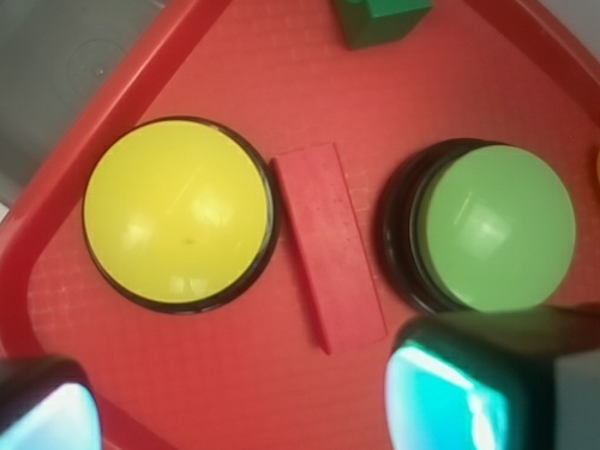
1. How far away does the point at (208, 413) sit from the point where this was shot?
7.0 inches.
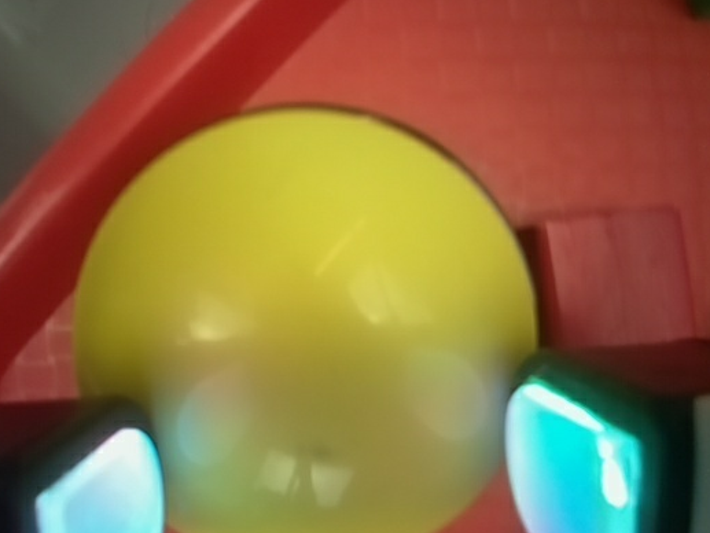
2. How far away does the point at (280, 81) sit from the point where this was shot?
4.1 inches.
